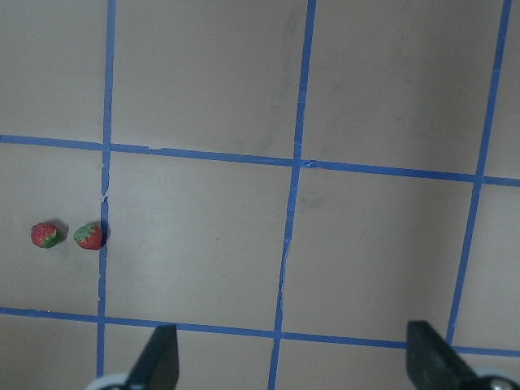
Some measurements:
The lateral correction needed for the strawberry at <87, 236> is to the left.
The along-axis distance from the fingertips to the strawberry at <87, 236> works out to 31 centimetres.
